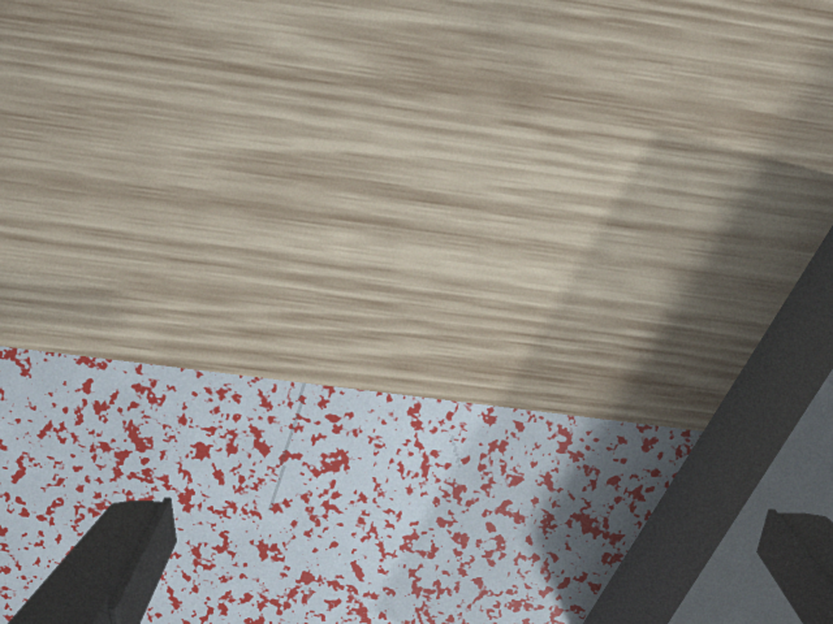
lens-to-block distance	14.2 centimetres.
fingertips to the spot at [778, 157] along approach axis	7.5 centimetres.
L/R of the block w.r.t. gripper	Right.
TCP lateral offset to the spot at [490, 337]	Right: 0.9 centimetres.
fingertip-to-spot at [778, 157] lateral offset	Right: 7.3 centimetres.
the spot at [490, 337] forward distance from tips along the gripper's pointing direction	6.4 centimetres.
